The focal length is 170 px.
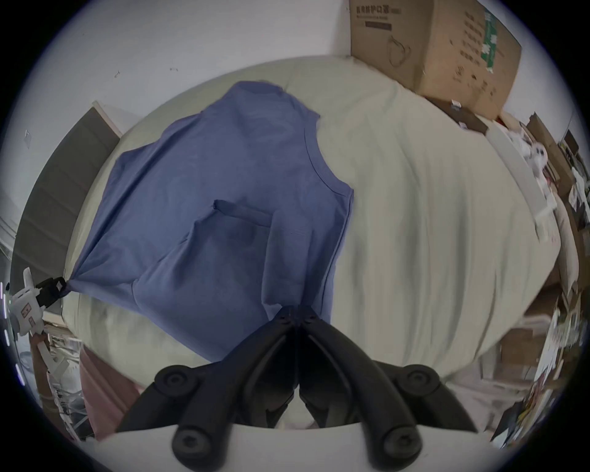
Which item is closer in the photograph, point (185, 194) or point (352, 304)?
point (352, 304)

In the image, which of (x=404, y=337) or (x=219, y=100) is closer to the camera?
(x=404, y=337)

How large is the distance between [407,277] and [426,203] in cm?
10.2

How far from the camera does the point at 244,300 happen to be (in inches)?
6.70

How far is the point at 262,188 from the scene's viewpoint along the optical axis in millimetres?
221

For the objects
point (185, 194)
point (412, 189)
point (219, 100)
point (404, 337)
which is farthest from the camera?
point (219, 100)

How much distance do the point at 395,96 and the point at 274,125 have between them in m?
0.33

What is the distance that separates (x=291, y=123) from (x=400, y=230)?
0.808ft

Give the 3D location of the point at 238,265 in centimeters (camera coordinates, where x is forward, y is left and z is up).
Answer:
(18.5, 6.2, -3.2)

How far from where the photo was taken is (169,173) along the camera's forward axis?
0.27m

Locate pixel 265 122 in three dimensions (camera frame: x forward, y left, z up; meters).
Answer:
(0.275, 0.054, 0.208)

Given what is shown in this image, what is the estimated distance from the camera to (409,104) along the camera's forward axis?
28.1 centimetres

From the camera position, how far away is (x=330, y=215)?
186 mm

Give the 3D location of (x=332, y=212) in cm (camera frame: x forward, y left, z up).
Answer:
(18.8, -4.2, 2.6)

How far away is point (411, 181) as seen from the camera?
0.19 metres

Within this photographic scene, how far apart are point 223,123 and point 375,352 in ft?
1.47

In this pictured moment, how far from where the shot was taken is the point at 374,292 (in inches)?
5.93

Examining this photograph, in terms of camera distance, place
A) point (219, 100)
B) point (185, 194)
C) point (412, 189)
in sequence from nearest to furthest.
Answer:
point (412, 189), point (185, 194), point (219, 100)

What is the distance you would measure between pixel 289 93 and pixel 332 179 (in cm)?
30.6

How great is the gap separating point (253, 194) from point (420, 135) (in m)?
0.31

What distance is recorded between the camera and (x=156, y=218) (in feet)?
0.75

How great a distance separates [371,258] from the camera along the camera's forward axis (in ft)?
0.54

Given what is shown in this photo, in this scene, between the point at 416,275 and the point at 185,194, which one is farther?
the point at 185,194
